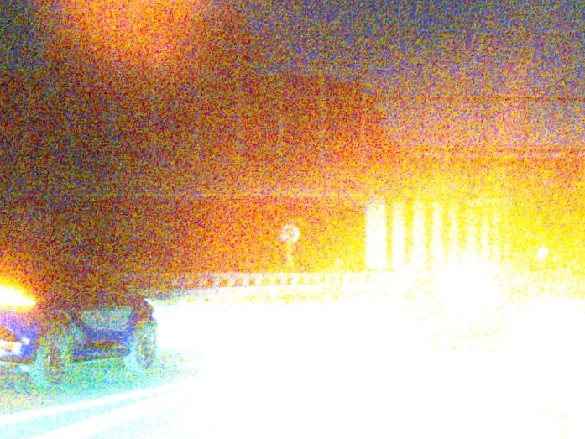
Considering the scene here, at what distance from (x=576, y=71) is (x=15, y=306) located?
177ft

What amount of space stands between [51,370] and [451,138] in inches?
1991

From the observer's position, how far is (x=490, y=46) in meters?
66.3

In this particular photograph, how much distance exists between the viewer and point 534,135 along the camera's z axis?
217 ft

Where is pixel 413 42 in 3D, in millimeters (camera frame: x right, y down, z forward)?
(5932, -8256, 66267)

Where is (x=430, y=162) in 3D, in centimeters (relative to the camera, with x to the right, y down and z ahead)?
(692, -275, 6808)

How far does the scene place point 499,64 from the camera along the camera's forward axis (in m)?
66.2

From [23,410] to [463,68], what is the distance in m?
53.6

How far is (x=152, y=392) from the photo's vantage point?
1690 cm

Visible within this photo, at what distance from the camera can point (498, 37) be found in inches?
2615

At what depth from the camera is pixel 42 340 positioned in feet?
53.7

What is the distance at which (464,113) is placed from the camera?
66.1m

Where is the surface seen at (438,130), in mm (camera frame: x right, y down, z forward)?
(7179, -4132, 66156)

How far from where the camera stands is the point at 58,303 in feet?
55.4

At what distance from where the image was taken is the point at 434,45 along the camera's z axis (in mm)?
66333
